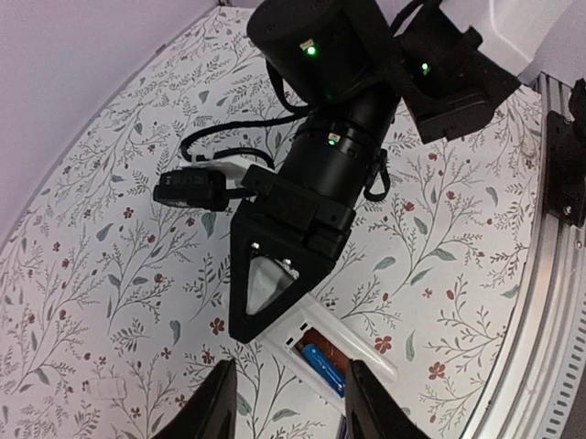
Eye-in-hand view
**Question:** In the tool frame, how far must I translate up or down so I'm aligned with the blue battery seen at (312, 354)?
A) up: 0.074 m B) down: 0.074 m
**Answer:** B)

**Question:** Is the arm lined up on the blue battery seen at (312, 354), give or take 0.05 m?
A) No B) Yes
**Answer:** A)

